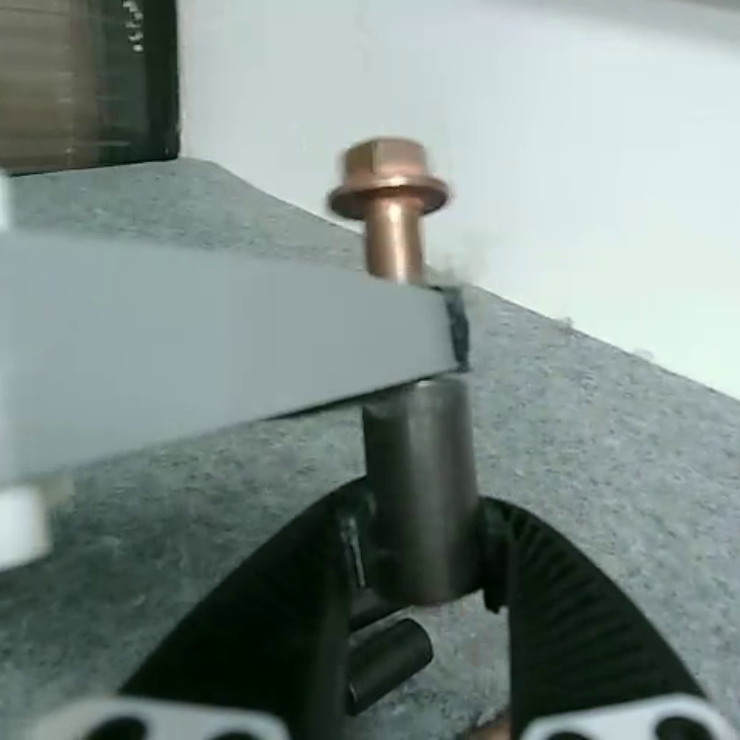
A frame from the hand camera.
Q: To get to the dark grey cylindrical metal sleeve at column 415, row 424, does the black-sleeved copper bolt at column 389, row 188 need to travel up or down in the frame?
A: Down
Q: Is the dark grey cylindrical metal sleeve at column 415, row 424 more than 4 cm wide from edge to edge? Write 1 for yes and 0 for no.
A: 0
